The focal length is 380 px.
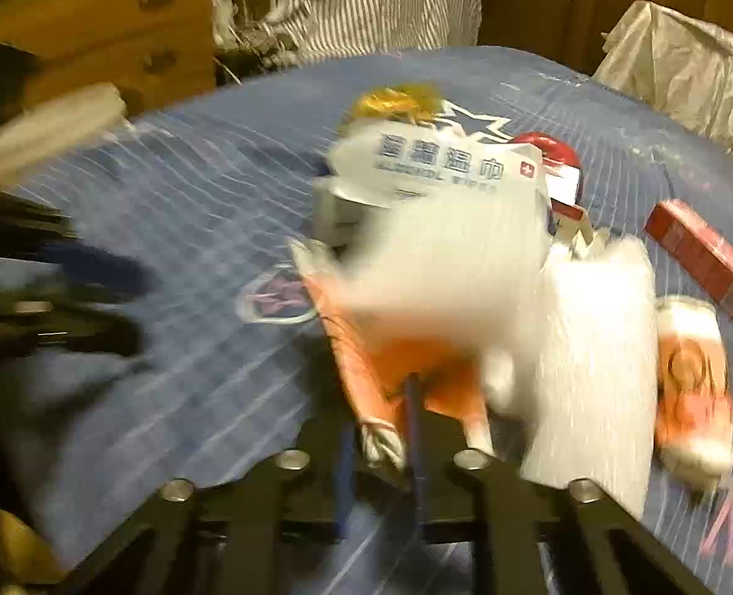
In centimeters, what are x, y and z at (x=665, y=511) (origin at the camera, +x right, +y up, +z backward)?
(12.8, -9.3, -10.6)

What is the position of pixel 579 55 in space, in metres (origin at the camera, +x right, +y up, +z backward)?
(1.071, 1.236, -1.427)

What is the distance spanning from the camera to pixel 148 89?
821mm

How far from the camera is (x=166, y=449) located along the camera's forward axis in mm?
119

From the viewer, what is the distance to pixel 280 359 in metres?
0.154

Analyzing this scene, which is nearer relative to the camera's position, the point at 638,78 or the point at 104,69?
the point at 104,69

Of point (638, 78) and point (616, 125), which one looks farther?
point (638, 78)

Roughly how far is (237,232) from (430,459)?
0.176m

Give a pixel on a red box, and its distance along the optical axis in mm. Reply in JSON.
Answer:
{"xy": [702, 256], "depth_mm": 223}

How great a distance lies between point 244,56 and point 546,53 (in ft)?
6.538

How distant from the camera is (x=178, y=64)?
0.842 meters

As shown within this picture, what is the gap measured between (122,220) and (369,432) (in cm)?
21.9

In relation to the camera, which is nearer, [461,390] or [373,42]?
[461,390]

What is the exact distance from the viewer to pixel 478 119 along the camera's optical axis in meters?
0.387

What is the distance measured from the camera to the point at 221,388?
0.460 feet

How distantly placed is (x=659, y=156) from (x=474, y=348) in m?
0.548

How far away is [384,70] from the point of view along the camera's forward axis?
0.497 m

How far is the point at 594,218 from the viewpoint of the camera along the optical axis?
0.263 m
